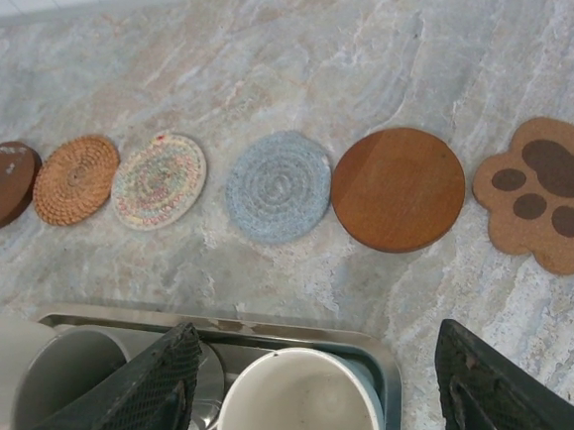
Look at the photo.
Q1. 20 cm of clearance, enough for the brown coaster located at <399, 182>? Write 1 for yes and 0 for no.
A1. 1

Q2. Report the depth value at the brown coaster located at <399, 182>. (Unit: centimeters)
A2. 32.1 cm.

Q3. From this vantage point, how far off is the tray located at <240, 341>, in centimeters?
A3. 31.4 cm.

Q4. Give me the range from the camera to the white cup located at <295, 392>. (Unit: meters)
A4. 0.286 m.

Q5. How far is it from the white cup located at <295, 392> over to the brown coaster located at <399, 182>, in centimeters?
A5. 18.1 cm.

